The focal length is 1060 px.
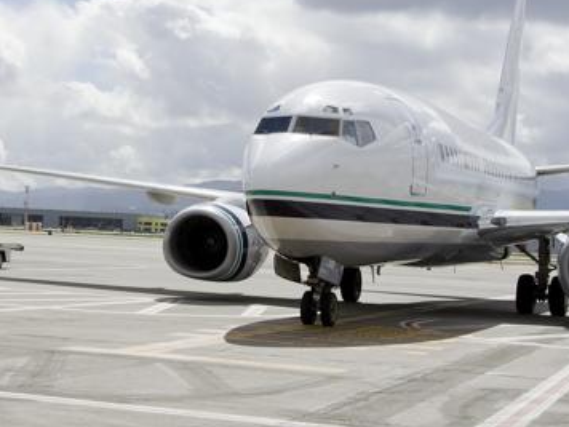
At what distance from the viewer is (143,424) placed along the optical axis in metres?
8.18

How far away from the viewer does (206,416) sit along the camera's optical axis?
868 cm

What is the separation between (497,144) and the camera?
93.7 feet

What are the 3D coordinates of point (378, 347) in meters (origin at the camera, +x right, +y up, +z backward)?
(1.29, -1.86, -14.79)

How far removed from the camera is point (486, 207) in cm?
2353

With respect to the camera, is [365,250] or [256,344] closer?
[256,344]

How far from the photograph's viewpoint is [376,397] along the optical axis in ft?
33.4

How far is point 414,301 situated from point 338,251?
10.1m

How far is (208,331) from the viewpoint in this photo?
52.1ft

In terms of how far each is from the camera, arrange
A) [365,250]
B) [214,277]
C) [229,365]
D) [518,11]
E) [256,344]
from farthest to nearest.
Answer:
[518,11] > [214,277] > [365,250] > [256,344] > [229,365]

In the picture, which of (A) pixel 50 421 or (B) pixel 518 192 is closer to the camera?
(A) pixel 50 421

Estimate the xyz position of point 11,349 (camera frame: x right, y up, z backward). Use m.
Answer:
(-3.29, -1.64, -12.61)

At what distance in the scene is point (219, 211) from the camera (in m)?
22.0

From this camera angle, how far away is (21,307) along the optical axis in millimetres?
19044

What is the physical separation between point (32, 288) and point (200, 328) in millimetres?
9278

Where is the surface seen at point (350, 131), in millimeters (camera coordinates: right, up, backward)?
(1079, 1331, -17288)

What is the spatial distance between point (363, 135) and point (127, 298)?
7498 mm

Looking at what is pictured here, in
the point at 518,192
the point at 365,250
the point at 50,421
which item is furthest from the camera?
the point at 518,192

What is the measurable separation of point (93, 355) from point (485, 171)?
13.9 metres

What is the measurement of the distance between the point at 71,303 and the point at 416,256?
678 cm

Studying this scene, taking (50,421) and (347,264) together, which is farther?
(347,264)

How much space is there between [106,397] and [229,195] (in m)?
14.2

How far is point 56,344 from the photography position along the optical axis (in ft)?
43.8
